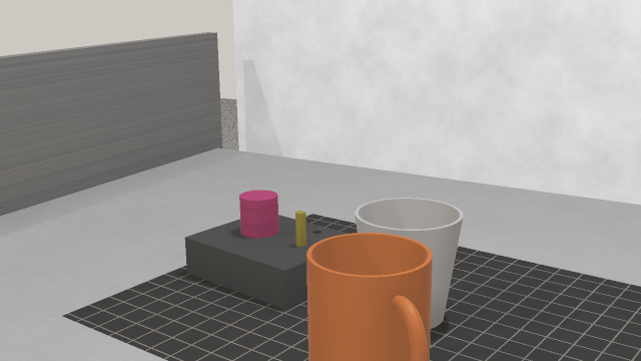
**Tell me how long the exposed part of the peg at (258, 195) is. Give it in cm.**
4

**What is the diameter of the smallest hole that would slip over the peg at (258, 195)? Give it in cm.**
4

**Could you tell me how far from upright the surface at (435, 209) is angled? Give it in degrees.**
9

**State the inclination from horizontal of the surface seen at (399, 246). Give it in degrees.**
90

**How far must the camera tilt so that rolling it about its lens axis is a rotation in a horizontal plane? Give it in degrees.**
75

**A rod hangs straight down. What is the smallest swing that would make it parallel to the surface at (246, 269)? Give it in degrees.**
0

